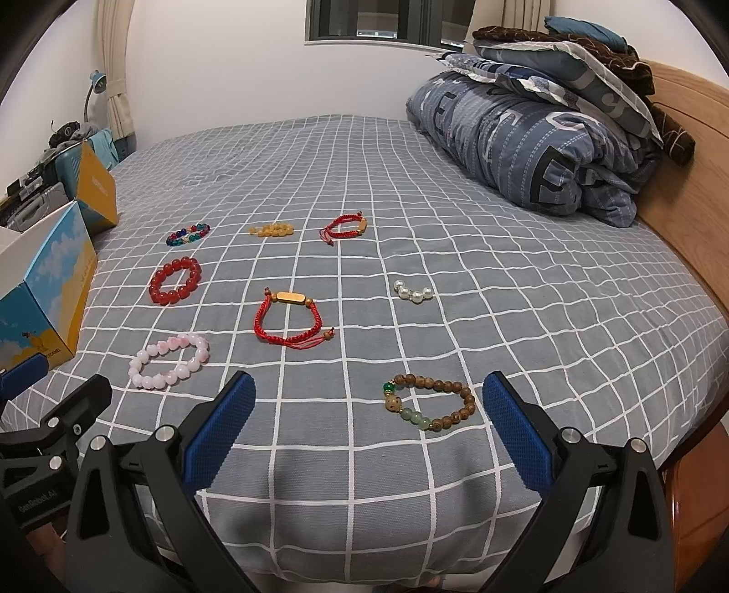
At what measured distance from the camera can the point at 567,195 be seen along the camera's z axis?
423mm

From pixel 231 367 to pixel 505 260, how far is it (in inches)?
13.01

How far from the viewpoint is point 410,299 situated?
27.9 cm

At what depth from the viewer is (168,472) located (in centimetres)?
4.5

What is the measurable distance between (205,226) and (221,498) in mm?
391

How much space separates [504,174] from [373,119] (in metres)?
0.77

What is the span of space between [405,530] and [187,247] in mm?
414

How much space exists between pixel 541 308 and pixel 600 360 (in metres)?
0.09

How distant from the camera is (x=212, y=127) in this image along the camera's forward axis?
0.99 m

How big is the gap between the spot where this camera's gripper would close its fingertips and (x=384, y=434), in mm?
69

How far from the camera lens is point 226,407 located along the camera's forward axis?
0.272ft

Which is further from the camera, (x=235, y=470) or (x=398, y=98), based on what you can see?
(x=398, y=98)

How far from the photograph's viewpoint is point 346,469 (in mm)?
149

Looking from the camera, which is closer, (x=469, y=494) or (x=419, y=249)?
(x=469, y=494)

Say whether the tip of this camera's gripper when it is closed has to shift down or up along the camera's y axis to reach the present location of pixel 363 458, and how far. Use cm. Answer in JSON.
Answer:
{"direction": "down", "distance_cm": 6.4}

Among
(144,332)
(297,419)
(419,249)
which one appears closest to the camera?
(297,419)

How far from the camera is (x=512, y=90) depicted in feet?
1.56

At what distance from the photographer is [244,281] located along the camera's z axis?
284mm

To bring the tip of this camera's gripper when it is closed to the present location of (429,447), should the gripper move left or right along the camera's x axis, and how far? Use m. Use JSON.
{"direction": "right", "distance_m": 0.037}

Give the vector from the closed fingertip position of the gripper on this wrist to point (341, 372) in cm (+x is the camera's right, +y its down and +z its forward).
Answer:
(-2.5, 2.1, 7.8)

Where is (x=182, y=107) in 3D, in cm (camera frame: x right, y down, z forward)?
(-91.1, -90.9, 88.0)

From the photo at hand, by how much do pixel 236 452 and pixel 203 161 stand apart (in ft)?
3.25

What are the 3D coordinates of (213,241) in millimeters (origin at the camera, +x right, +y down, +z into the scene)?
(-227, -80, 349)

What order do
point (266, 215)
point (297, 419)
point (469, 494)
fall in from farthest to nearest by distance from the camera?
point (266, 215) > point (297, 419) > point (469, 494)

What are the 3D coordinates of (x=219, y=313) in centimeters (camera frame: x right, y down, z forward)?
(-15.1, 1.6, 24.8)

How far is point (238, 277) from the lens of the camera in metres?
0.29

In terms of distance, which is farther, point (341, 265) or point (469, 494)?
point (341, 265)
